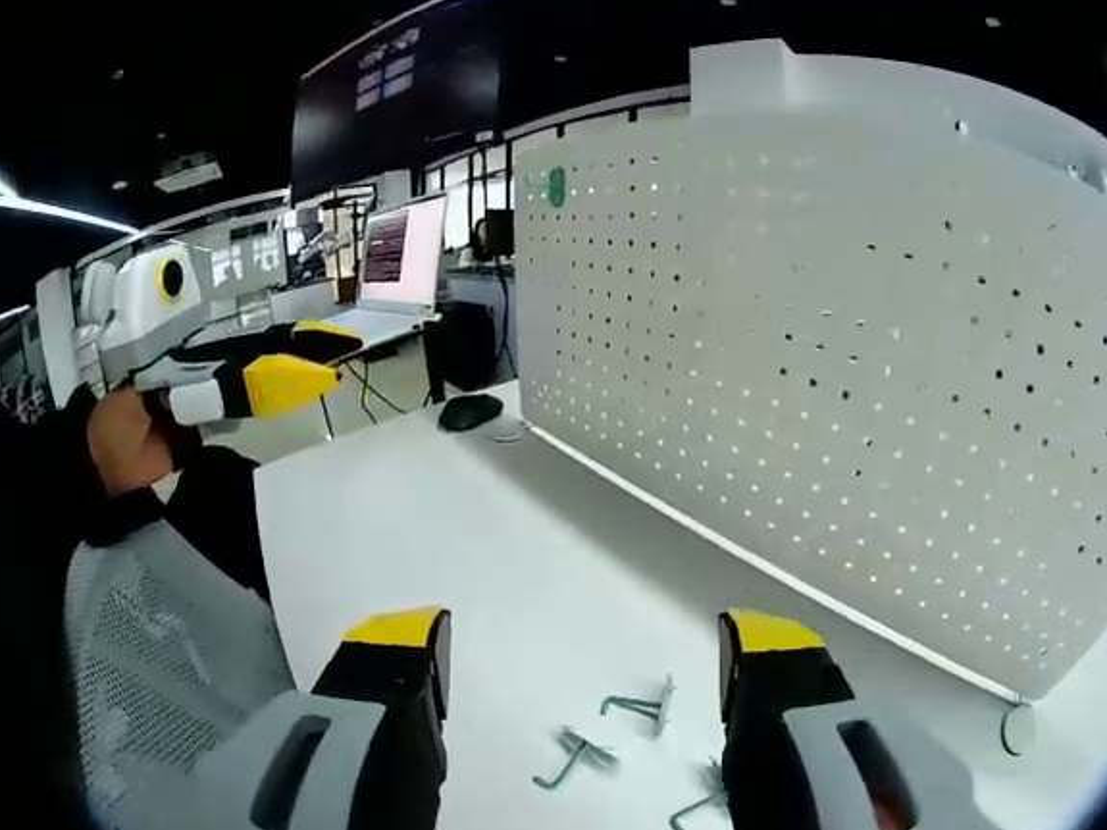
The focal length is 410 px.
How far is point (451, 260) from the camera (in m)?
3.295
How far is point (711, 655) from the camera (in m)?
0.250
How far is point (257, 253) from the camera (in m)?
3.957
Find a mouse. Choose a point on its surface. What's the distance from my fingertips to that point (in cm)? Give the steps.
Where the fingertips would meet: pixel (611, 587), depth ≈ 12.8 cm
Mouse: pixel (463, 413), depth ≈ 57.4 cm
Ahead = object depth - fingertip depth = 57.4 - 12.8 = 44.6 cm
Right of the fingertips ≈ -17.7 cm
Down from the fingertips ≈ -6.8 cm
Straight-line distance = √(ahead² + right² + down²) = √(44.6² + (-17.7)² + (-6.8)²) = 48.5 cm
